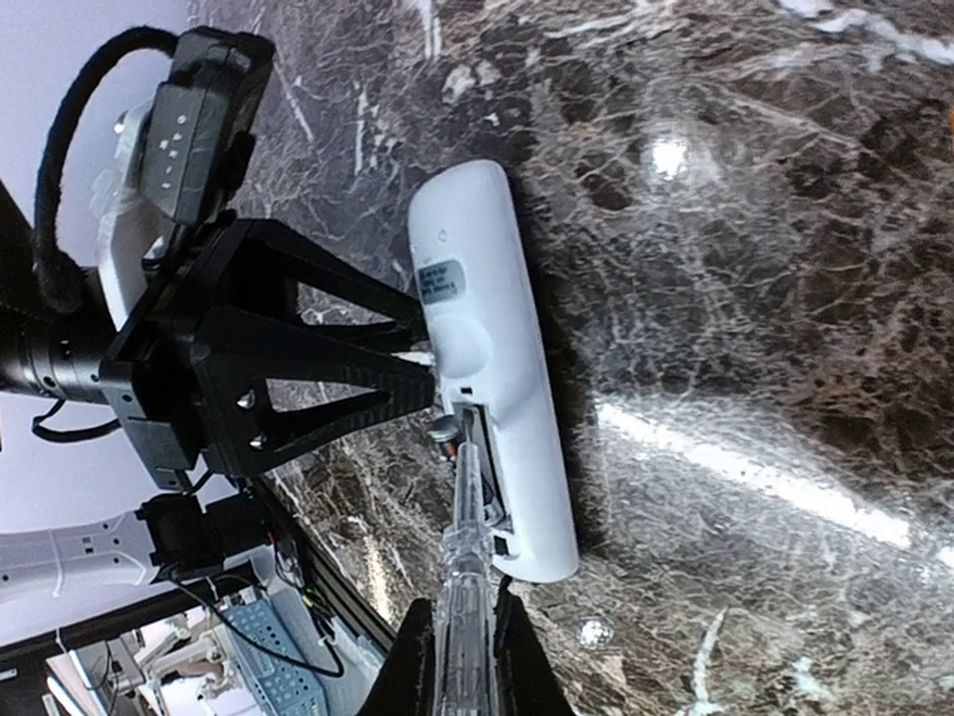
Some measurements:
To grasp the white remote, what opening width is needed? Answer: around 3.6 cm
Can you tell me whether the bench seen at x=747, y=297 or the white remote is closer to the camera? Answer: the bench
